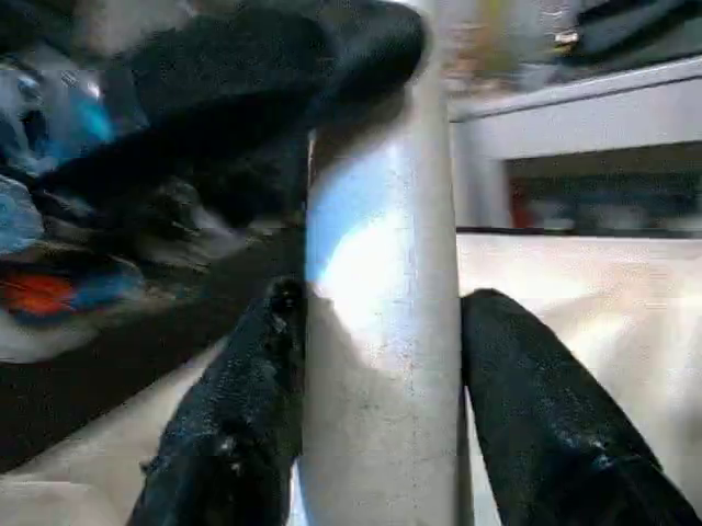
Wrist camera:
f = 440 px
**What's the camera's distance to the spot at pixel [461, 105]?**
62.7 cm from the camera.

